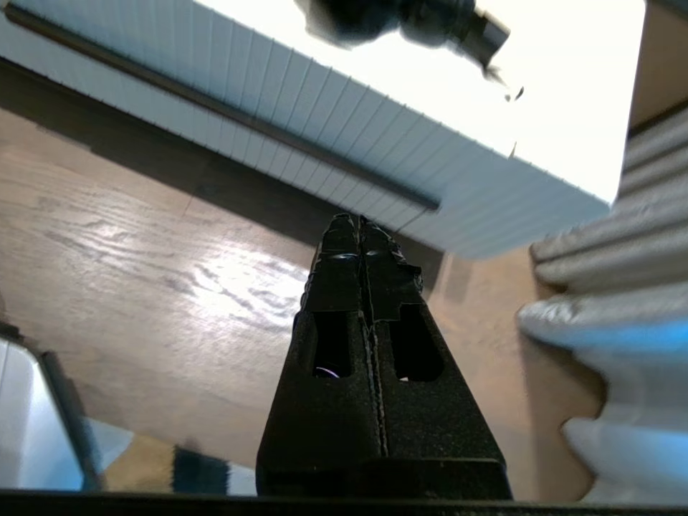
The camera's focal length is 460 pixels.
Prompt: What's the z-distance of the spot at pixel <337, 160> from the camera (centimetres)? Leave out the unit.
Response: 61.0

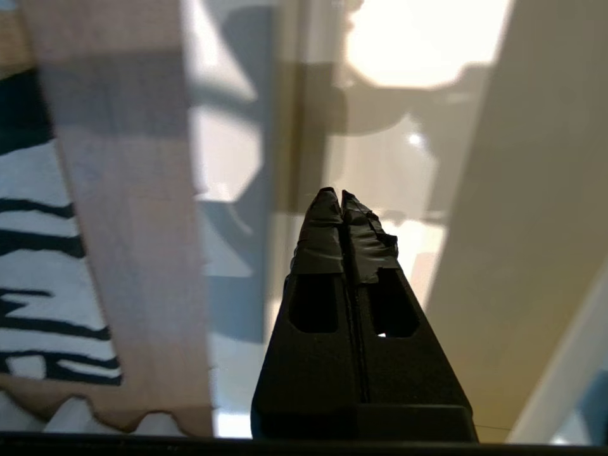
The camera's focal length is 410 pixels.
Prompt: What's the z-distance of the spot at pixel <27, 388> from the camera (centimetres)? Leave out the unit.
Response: 80.5

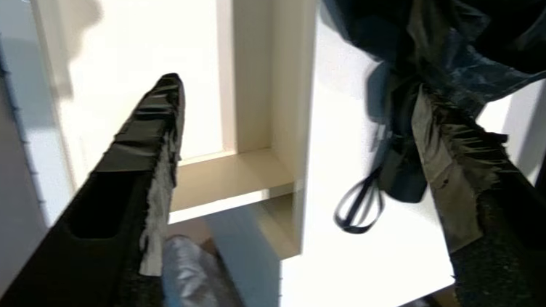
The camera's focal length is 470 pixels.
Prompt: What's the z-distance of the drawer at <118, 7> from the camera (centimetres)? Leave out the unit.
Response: 35.3

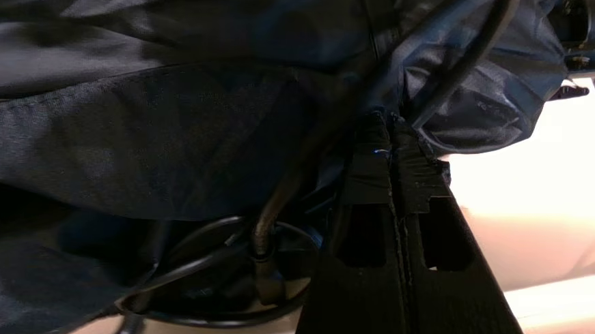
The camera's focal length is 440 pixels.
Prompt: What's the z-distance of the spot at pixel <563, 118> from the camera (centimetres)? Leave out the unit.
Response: 19.7

